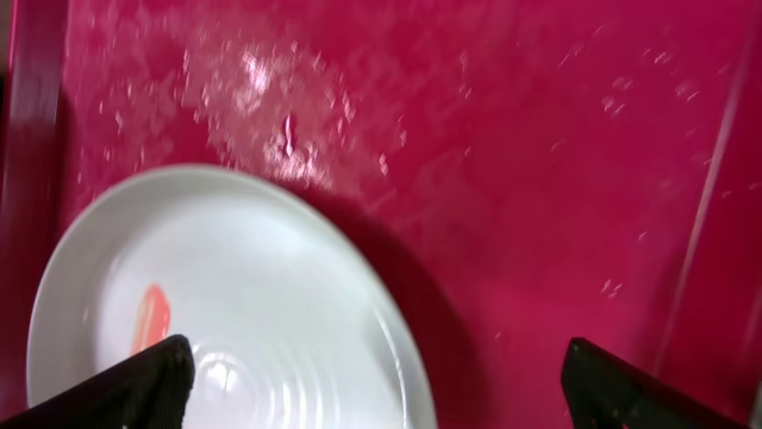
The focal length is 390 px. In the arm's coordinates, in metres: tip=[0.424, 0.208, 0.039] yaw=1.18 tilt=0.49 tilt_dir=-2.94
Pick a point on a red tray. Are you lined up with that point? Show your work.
Red tray: at (500, 155)
Spot straight below the gripper: (413, 309)
Error right in the picture ≈ 0.029 m
Error up in the picture ≈ 0.054 m
Picture right, in the arm's axes = (cos(yaw), sin(yaw)) = (cos(1.18), sin(1.18)) = (0.381, 0.925)
Picture up, in the arm's axes = (-sin(yaw), cos(yaw)) = (-0.925, 0.381)
Move = error right × picture right + error up × picture up = 0.029 × (0.381, 0.925) + 0.054 × (-0.925, 0.381) = (-0.039, 0.047) m
Target = tip + move = (0.424, 0.208) + (-0.039, 0.047) = (0.385, 0.255) m
Length of the move = √((-0.039)² + 0.047²) = 0.061 m
Lined up (within 0.02 m)? 0.061 ≥ 0.02, so no
